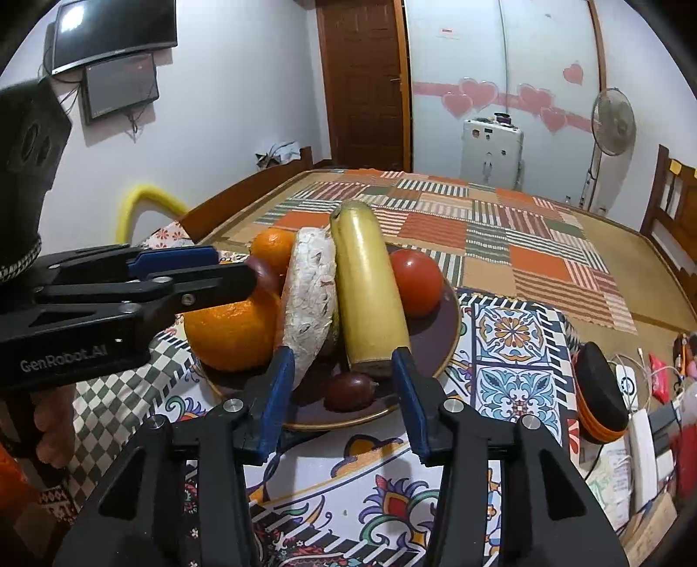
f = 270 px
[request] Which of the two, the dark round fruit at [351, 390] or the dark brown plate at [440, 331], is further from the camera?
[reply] dark brown plate
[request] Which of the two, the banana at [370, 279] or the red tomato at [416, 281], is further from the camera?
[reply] red tomato
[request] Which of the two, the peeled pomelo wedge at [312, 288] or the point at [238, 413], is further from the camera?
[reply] peeled pomelo wedge at [312, 288]
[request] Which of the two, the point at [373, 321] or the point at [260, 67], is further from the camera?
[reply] point at [260, 67]
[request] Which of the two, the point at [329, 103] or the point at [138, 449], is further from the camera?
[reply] point at [329, 103]
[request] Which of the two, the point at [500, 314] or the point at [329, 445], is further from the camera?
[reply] point at [500, 314]
